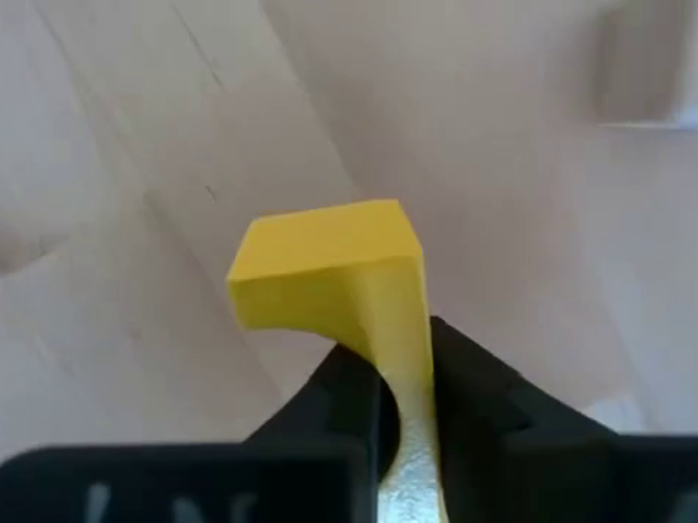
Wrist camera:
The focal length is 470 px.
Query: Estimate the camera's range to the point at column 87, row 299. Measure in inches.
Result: About 4.2 in
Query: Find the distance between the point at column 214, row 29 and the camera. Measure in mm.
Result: About 99 mm
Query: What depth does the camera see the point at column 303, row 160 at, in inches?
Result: About 4.1 in
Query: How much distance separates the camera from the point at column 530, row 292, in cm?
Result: About 10.8 cm
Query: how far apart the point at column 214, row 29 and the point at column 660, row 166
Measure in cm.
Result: About 10.3 cm
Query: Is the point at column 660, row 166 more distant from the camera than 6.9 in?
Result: No
